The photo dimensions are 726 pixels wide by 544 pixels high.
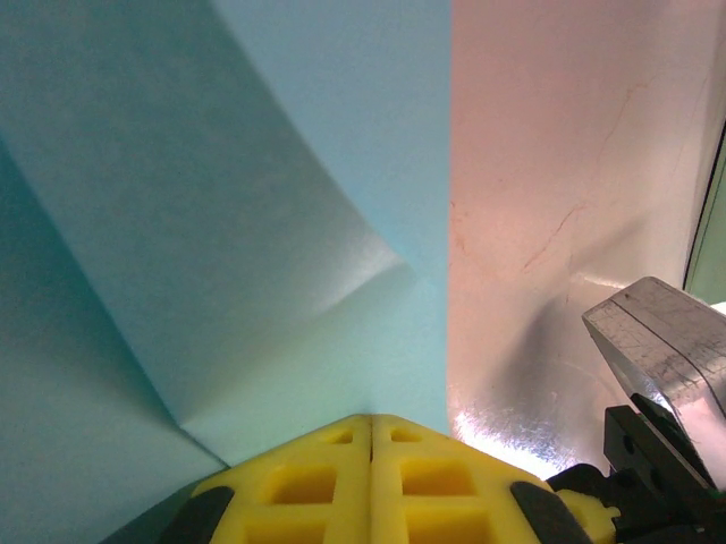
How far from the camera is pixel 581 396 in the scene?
0.22 metres

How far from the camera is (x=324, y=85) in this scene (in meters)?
0.07

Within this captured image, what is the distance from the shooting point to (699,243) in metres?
0.33

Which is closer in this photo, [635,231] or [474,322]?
[474,322]

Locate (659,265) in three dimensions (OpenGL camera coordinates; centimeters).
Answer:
(18.2, 0.3, -27.2)

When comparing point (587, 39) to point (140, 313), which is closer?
point (140, 313)

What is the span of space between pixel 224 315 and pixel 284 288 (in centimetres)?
1.1

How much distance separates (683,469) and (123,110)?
0.18 metres

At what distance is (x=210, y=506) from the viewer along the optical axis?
0.06 m

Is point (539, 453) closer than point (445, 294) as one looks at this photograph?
No

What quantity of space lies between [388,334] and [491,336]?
47mm

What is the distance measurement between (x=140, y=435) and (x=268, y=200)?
37 mm

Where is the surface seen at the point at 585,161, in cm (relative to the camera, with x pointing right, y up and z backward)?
(7.4, 3.6, -14.7)

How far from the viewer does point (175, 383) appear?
2.44 inches

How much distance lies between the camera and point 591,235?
0.553 ft

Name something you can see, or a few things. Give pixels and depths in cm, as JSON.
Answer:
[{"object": "blue paper", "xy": [284, 226], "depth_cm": 6.9}]

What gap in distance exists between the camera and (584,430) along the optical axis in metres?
0.24

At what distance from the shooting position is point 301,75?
0.06m
